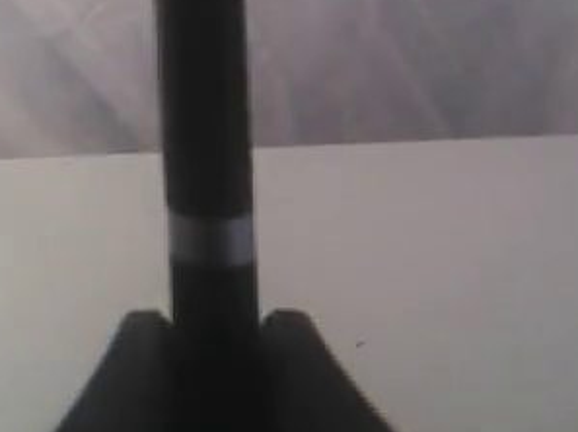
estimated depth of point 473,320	50 centimeters
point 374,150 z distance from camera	61 centimeters
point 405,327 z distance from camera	51 centimeters
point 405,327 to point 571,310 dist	8 centimeters
